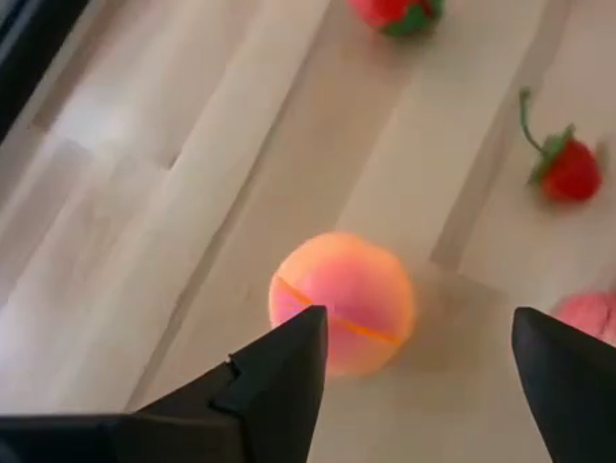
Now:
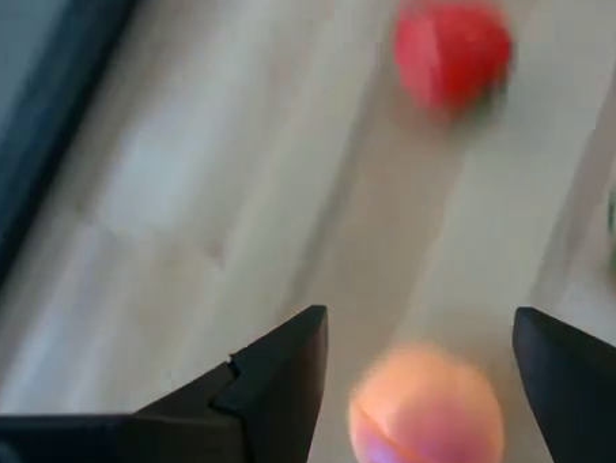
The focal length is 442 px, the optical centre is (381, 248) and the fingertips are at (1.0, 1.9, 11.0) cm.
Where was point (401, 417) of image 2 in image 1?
[315, 281]
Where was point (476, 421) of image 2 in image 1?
[389, 292]
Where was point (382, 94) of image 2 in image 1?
[336, 16]
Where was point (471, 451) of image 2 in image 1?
[382, 317]
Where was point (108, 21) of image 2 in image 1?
out of view
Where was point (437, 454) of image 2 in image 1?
[350, 314]
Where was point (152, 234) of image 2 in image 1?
[106, 148]
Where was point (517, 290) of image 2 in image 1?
[444, 200]
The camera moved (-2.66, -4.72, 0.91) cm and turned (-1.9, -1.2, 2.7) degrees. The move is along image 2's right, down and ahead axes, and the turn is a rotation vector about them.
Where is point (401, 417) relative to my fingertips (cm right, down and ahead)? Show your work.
Match in image 1: (315, 281)
Lens distortion: small
With the camera's turn undone = (315, 281) rotated by (1.9, 1.2, -2.7) degrees = (326, 269)
Parallax in y = 269 − 417 = -148 px
Pixels from centre = 269 − 248 = 21 px
Depth = (focal length × move down − pixels from centre × move ahead) / parallax = (442 × (-4.72) − 21 × 0.91) / (-148) = (-2086.24 − 19.11) / (-148) = -2105.35 / (-148) = 14.2 cm
Right of the camera = (x − centre x) × depth / focal length = (401 − 381) × 14.2 / 442 = 0.6 cm
Down from the camera = (y − centre y) × depth / focal length = (417 − 248) × 14.2 / 442 = 5.4 cm
Offset = (right, down, depth) − fingertips = (0.6, 5.4, 14.2) − (1.0, 1.9, 11.0) = (-0.4, 3.5, 3.2) cm
Between the fingers? no
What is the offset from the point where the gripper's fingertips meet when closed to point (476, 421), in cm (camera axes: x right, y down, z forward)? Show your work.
Match in image 1: (389, 292)
Lens distortion: small
With the camera's turn undone = (389, 292) rotated by (1.9, 1.2, -2.7) degrees = (400, 277)
Parallax in y = 277 − 421 = -144 px
Pixels from centre = 277 − 248 = 29 px
Depth = (focal length × move down − pixels from centre × move ahead) / parallax = (442 × (-4.72) − 29 × 0.91) / (-144) = (-2086.24 − 26.39) / (-144) = -2112.63 / (-144) = 14.7 cm
Right of the camera = (x − centre x) × depth / focal length = (476 − 381) × 14.7 / 442 = 3.2 cm
Down from the camera = (y − centre y) × depth / focal length = (421 − 248) × 14.7 / 442 = 5.8 cm
Offset = (right, down, depth) − fingertips = (3.2, 5.8, 14.7) − (1.0, 1.9, 11.0) = (2.2, 3.9, 3.7) cm
Between the fingers? no
